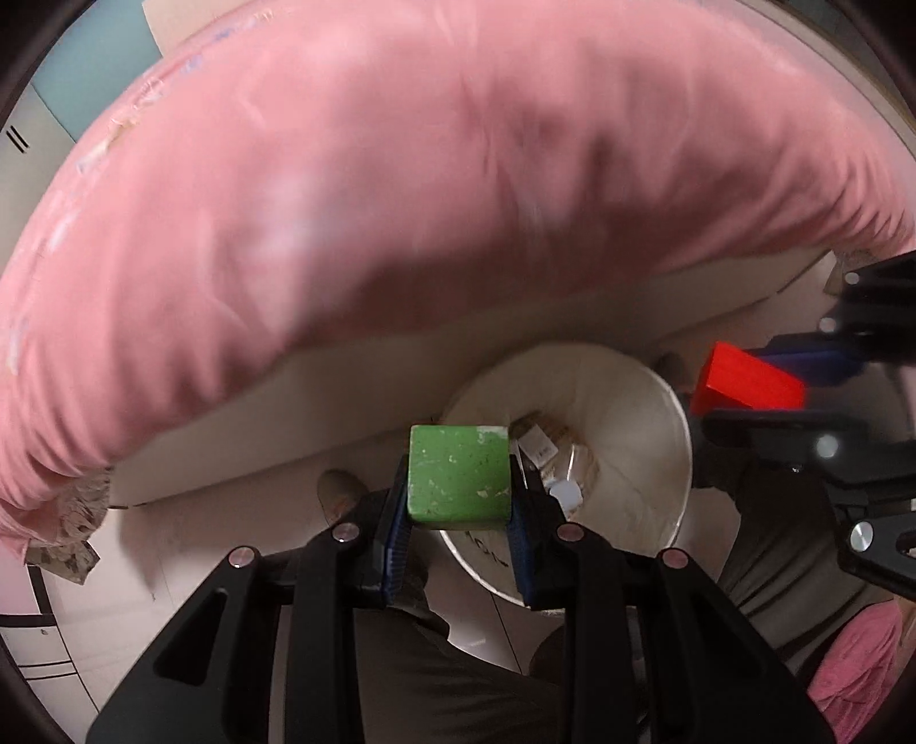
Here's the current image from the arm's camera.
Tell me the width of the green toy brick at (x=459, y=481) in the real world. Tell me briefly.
The green toy brick at (x=459, y=481) is approximately 1.2 in in width.
